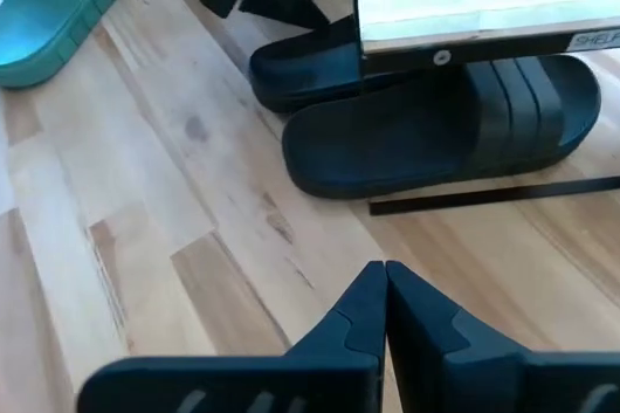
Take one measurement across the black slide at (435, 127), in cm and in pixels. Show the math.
Actual size: about 25.1 cm
Edges: (283, 151), (599, 102)
Size in pixels = sqrt((599 - 283)^2 + (151 - 102)^2) = 320 px
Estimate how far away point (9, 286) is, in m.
0.282
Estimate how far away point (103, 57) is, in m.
0.391
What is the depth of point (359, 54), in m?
0.163
